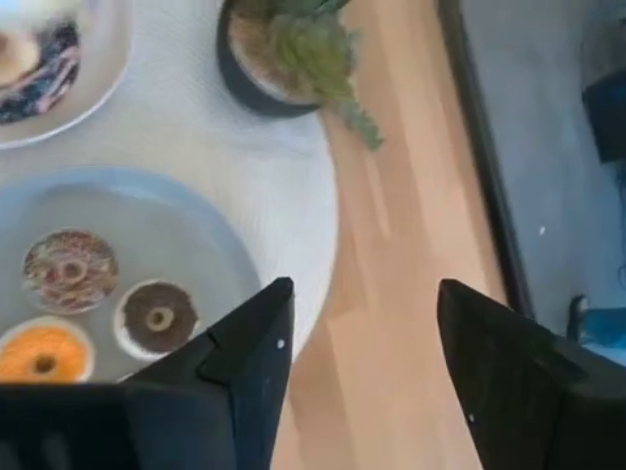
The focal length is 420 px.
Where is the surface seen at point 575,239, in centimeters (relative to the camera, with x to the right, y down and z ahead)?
(151.9, 2.6, 235.1)

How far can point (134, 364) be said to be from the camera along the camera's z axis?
264 mm

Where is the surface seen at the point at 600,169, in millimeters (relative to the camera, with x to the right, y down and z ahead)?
(1872, -428, 2634)

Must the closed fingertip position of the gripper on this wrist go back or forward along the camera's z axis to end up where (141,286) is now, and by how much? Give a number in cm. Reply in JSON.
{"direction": "forward", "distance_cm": 16.0}

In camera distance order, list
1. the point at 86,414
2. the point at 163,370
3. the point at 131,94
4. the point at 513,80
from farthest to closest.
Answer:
1. the point at 513,80
2. the point at 131,94
3. the point at 163,370
4. the point at 86,414

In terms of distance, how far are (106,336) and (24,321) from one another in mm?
44

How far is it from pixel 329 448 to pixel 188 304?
17.1 centimetres

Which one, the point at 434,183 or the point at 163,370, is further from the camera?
the point at 434,183

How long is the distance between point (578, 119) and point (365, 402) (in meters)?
2.906

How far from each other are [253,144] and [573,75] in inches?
120.01

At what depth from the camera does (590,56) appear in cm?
279.4

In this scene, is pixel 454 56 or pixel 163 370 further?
pixel 454 56

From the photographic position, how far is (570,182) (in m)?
2.428

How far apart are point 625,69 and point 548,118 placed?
28.45 inches

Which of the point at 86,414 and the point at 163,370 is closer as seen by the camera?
the point at 86,414

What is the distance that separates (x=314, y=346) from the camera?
34.7cm

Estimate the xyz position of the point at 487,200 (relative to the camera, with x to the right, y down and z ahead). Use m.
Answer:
(0.206, -0.041, 0.487)

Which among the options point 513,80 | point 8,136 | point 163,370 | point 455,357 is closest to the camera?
point 163,370

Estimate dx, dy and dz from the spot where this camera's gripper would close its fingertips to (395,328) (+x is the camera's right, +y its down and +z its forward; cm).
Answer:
(6.3, 6.9, 28.5)

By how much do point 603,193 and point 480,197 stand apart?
8.875 feet

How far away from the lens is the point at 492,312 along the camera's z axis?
3.19 inches

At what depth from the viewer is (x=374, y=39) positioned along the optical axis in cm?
43.3

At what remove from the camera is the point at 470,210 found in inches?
18.56

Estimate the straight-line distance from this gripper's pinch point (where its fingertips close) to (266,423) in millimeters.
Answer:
41

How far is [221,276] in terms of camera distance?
31.2 cm

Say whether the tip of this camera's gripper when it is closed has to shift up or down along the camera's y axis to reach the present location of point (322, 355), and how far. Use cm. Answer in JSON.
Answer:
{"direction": "down", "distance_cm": 8.2}

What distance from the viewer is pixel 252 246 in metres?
0.330
